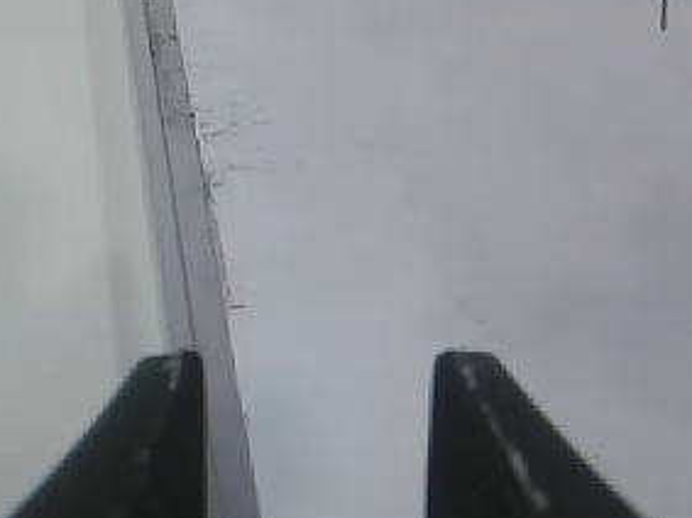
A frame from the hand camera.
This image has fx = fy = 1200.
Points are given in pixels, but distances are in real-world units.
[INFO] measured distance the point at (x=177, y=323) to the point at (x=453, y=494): 11in
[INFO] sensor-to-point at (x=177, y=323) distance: 15in
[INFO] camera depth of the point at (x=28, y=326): 15in
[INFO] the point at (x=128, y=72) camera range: 17in
